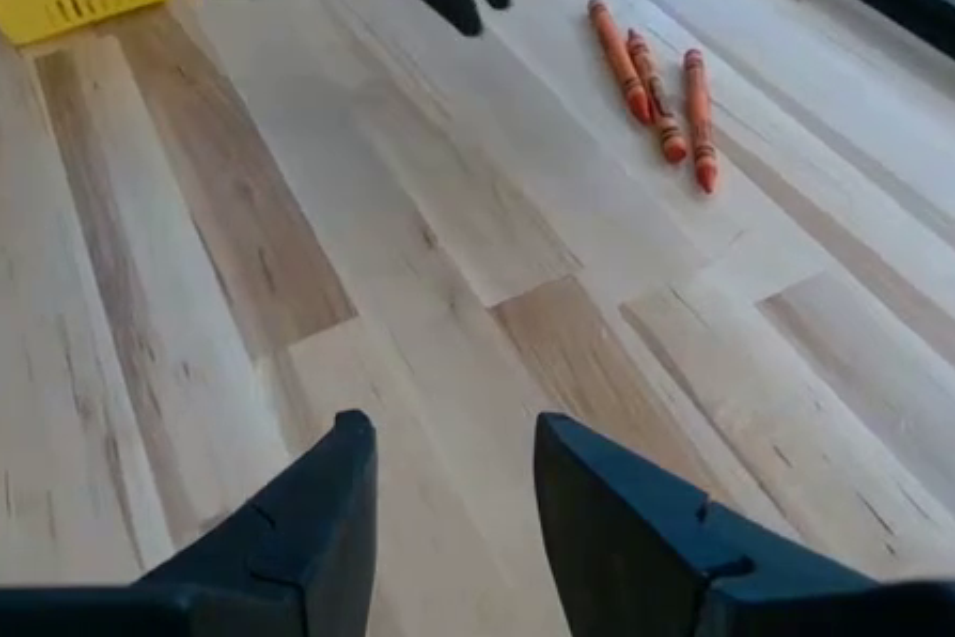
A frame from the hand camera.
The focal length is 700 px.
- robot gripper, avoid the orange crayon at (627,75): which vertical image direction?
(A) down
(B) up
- A
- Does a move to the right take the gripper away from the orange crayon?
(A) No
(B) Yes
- A
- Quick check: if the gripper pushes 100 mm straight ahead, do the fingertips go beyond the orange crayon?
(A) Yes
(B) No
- B
